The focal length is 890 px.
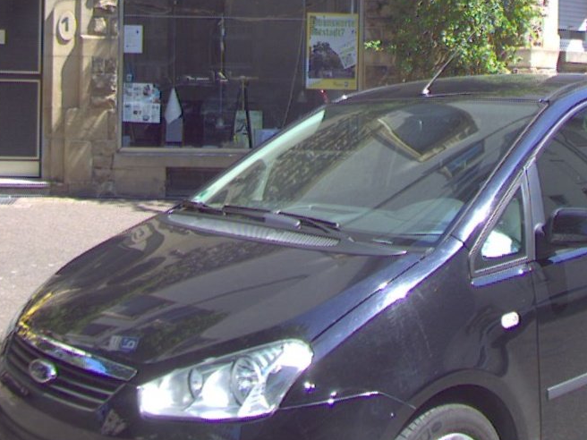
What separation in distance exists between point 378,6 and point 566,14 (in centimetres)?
271

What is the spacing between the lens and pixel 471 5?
934cm

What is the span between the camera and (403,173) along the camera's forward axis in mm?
4790

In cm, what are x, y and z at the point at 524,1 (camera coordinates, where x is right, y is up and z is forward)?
(251, 229, 957)

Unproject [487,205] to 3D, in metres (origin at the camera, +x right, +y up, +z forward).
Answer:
(1.14, 0.09, 5.36)

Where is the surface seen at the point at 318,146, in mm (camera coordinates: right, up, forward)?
(99, 296, 3690)

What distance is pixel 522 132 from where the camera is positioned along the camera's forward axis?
131 inches

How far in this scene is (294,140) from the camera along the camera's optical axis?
4.14 m

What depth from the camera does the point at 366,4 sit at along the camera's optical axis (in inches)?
391

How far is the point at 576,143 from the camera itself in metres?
5.57

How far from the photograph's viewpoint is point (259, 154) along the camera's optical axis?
4041mm

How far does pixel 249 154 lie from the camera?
404cm

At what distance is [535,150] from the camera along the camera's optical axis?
3.12m
